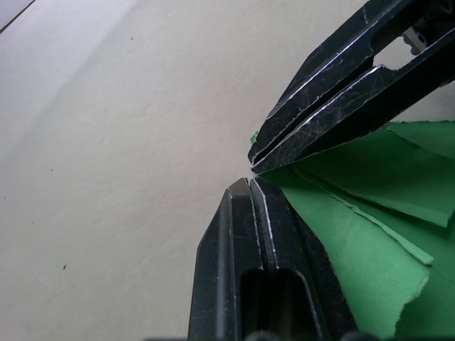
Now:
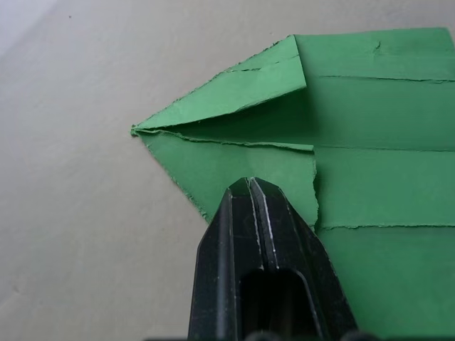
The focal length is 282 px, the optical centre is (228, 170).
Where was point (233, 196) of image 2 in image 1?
on the gripper
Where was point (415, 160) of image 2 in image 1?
out of view
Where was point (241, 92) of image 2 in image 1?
hidden
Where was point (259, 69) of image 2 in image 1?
hidden
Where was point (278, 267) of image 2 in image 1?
on the gripper
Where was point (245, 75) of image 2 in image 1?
hidden
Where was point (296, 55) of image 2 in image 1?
hidden
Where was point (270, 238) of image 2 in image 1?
on the gripper
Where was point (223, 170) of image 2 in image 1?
hidden
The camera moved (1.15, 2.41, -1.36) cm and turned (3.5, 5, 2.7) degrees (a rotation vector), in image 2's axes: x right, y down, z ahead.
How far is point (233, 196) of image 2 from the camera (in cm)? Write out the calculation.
Same point in image 1: it moves with the camera, so can't triangulate
Depth ~ 7.9 cm
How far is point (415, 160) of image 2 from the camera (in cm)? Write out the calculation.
Same point in image 1: out of view, so can't triangulate
Depth ~ 10.5 cm
